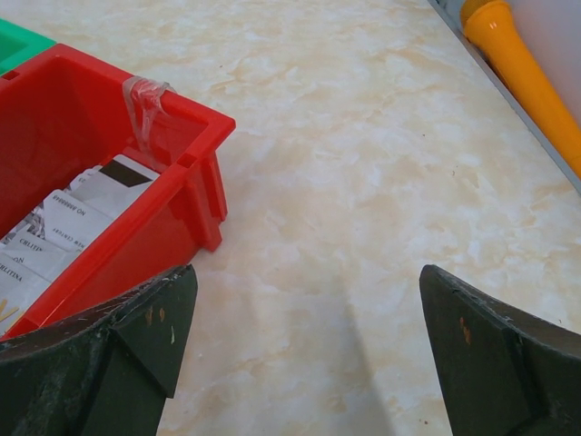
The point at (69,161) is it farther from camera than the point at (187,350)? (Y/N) Y
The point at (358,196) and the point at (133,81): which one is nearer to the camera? the point at (133,81)
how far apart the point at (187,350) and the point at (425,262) about 146 millimetres
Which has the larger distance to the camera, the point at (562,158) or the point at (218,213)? the point at (562,158)
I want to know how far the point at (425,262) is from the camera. about 238 millimetres
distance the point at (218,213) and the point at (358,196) about 99 millimetres
